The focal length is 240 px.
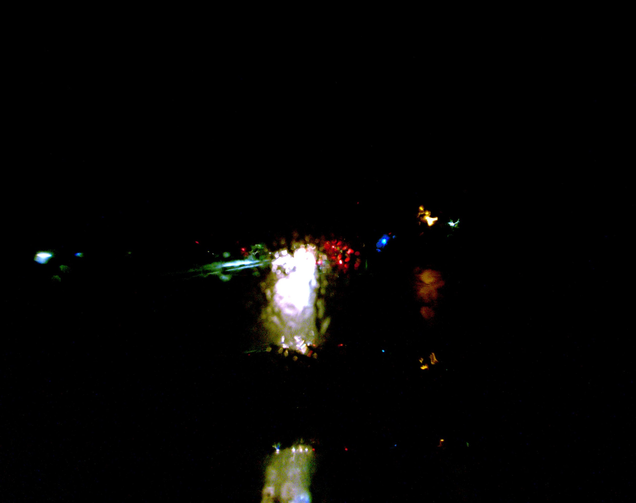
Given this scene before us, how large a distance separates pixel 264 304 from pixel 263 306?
0.83ft

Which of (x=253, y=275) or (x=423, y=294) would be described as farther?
(x=253, y=275)

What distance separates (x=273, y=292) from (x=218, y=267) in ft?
38.0

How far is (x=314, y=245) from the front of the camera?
491 inches

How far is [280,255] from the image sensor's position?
70.3 feet

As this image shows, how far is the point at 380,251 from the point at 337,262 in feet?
120

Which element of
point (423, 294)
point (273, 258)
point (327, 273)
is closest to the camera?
point (423, 294)

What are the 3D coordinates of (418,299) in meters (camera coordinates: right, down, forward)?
(2.91, 1.47, 7.21)

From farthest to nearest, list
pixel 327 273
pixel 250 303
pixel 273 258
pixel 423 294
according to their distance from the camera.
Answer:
pixel 273 258 > pixel 327 273 > pixel 423 294 > pixel 250 303

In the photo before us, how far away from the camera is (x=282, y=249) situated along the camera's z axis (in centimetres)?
2103

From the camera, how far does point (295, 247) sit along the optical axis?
21414 mm

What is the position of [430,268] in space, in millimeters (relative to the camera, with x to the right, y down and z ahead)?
(9524, 1570, 21022)

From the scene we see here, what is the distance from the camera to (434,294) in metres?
8.04

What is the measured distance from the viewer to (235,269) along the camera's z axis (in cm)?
2125

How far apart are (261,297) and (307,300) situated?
167 cm

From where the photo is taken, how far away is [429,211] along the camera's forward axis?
69.6ft

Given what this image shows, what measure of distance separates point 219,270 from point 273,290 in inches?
424

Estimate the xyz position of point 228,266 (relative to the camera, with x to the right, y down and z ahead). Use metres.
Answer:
(-8.14, 1.36, 20.60)

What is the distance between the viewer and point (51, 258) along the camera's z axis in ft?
110

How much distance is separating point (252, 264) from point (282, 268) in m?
7.06

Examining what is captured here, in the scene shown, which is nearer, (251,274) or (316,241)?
(316,241)

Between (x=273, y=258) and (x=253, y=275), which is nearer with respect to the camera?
(x=253, y=275)

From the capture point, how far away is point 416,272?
17.1m
